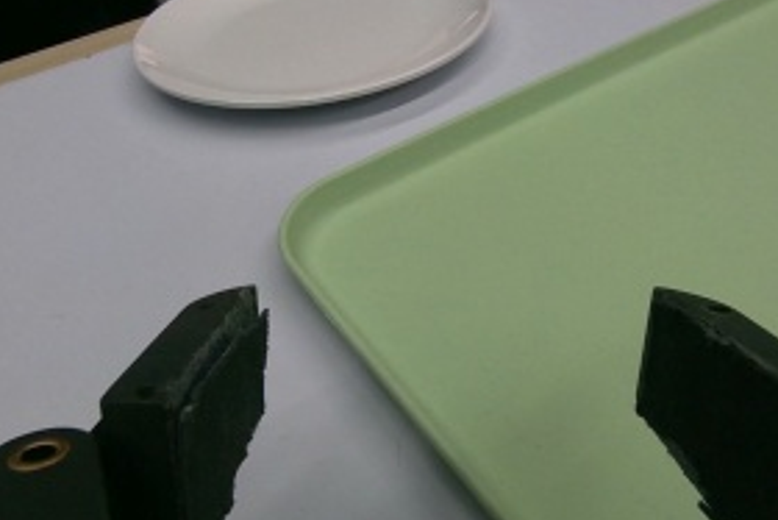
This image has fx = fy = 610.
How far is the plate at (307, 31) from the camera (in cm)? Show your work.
True size: about 20.3 cm
Edges: (133, 49), (490, 10)
Size in pixels = sqrt((490 - 133)^2 + (49 - 10)^2) = 359 px
Distance from the camera = focal length * true size / size in pixels = 610 * 20.3 / 359 = 34.5 cm
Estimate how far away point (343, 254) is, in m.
0.230
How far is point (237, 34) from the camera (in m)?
0.374
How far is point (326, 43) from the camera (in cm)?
35.6
